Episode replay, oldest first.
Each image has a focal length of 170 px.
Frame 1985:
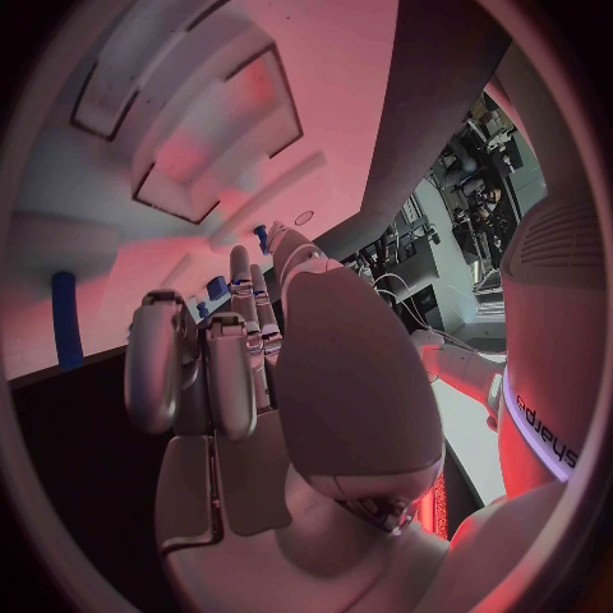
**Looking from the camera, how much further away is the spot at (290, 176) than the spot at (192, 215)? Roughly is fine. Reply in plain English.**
Close to 4 centimetres.

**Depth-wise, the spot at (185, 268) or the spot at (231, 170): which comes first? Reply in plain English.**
The spot at (231, 170) is in front.

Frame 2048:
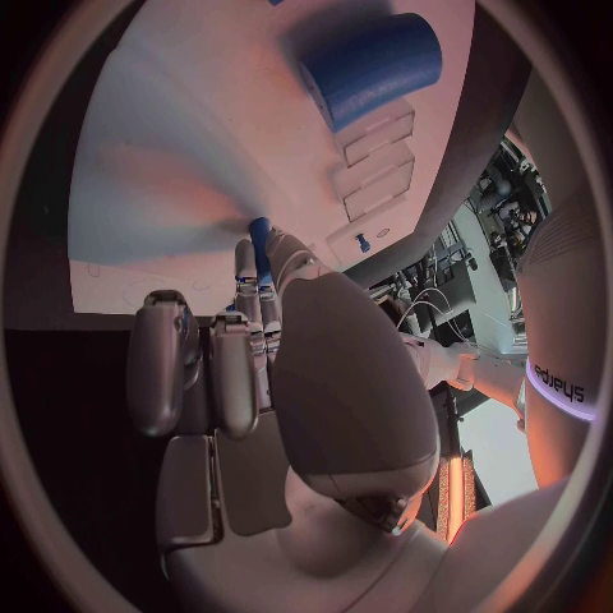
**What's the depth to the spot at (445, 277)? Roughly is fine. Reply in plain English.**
Approximately 124 centimetres.

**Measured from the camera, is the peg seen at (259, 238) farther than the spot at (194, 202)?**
yep

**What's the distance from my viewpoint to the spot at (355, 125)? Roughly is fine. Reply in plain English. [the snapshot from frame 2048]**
It's roughly 9 centimetres from the lens.

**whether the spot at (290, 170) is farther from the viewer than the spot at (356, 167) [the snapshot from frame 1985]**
nope

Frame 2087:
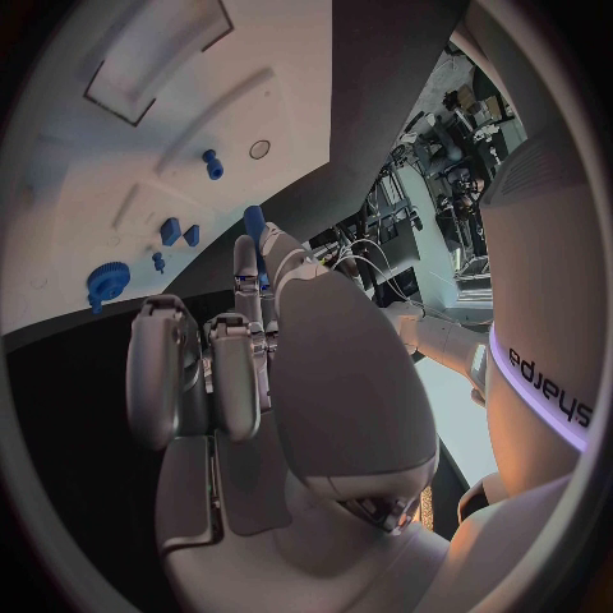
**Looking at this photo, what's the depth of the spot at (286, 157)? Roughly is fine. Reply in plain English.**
18 centimetres from the camera.

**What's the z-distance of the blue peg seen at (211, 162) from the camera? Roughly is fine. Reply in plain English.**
Estimated at 11 centimetres.

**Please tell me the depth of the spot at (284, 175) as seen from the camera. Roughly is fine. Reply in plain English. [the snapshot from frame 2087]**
Maybe 21 centimetres.

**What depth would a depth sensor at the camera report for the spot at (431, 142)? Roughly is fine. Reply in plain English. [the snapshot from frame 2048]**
Estimated at 11 centimetres.

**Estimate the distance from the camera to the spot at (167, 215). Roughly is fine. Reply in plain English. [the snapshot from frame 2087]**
Estimated at 14 centimetres.

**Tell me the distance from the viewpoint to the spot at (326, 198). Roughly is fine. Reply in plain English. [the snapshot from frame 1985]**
Its depth is about 17 centimetres.

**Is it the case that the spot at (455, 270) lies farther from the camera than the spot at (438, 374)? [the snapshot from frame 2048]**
yep

